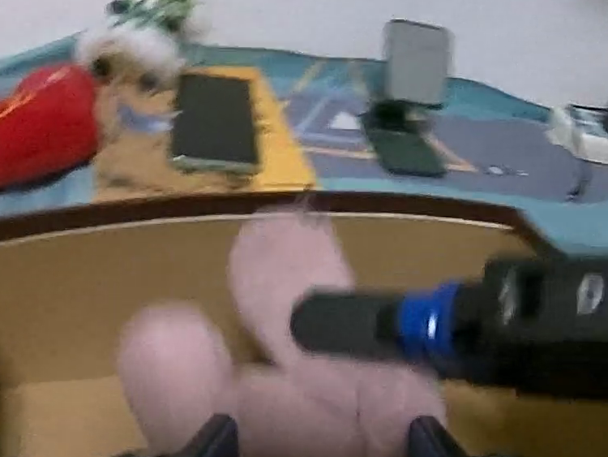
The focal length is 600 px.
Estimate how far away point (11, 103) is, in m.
0.392
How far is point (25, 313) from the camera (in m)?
0.254
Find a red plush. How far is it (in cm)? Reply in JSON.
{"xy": [39, 131], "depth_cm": 39.4}
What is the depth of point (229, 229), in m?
0.282
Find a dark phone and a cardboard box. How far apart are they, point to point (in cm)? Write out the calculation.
Dark phone: pixel (215, 135), depth ~ 48.5 cm
Cardboard box: pixel (16, 308), depth ~ 24.9 cm
Offset across the image ~ 14.0 cm
Depth offset = 48.5 - 24.9 = 23.6 cm
Distance = sqrt(offset across the image**2 + depth offset**2) = sqrt(14.0**2 + 23.6**2) = 27.4 cm
